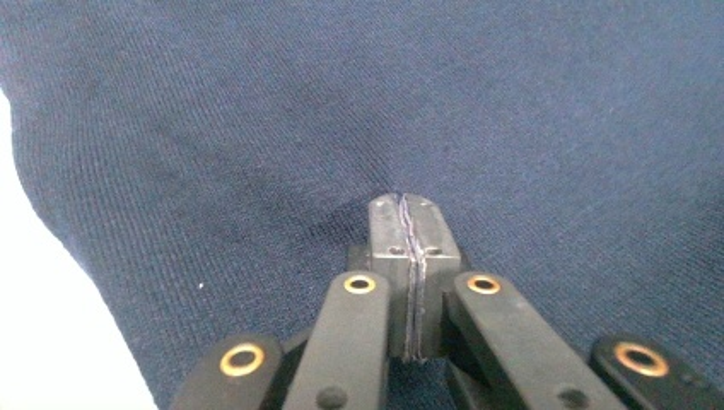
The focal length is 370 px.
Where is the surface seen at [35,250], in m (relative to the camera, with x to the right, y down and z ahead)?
(-0.101, 0.014, 0.114)

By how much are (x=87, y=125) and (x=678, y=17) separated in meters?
0.27

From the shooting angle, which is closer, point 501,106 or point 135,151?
point 135,151

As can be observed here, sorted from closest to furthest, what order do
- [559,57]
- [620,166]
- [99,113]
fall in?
[99,113] → [620,166] → [559,57]

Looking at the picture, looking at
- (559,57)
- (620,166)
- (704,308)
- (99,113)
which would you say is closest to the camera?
(704,308)

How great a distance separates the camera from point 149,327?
0.299ft

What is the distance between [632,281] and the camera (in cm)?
11.7

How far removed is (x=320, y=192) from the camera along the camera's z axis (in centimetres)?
12.0

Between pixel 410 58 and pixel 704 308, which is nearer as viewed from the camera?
pixel 704 308

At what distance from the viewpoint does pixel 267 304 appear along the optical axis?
3.82 inches

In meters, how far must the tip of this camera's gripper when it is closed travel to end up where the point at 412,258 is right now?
0.03

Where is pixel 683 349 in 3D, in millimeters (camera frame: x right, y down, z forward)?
(87, 39, 100)

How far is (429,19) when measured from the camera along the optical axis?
0.578 ft

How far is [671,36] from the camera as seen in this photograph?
0.18 m

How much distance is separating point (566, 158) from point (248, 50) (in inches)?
5.62

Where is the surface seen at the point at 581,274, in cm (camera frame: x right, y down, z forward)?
(7.0, 2.2, 11.8)

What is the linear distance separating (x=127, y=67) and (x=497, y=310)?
0.520 feet

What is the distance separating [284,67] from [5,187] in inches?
4.14

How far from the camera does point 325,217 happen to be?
0.383 feet

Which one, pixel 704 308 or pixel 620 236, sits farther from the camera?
pixel 620 236

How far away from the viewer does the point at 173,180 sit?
117mm

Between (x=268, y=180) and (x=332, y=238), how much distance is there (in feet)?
0.10

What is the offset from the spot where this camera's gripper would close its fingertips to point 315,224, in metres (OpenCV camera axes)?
(-0.024, -0.001, 0.002)

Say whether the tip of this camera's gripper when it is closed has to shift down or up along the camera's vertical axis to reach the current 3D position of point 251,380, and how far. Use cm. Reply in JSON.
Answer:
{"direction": "down", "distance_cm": 1.8}

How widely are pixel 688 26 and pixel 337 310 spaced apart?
0.756ft

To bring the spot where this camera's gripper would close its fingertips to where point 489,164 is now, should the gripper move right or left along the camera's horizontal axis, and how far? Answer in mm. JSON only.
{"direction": "right", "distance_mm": 40}

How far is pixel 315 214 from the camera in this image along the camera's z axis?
117mm
